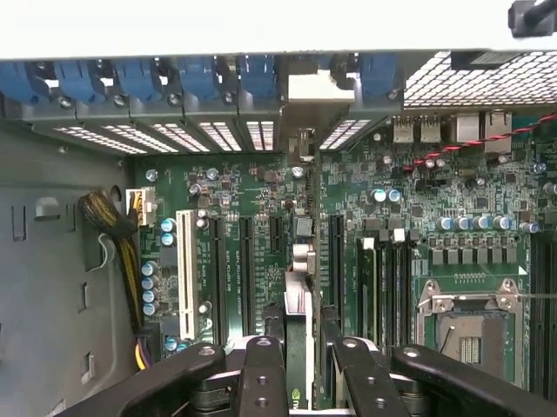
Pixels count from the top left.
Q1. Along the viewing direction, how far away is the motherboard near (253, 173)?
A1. Approx. 23.4 cm

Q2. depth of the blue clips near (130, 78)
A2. Approx. 11.3 cm

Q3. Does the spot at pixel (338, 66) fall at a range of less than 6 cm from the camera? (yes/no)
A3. No

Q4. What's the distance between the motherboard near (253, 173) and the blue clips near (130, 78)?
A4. Approx. 12.7 cm

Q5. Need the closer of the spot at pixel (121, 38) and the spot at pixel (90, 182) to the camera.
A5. The spot at pixel (121, 38)

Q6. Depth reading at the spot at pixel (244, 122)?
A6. Approx. 14.2 cm

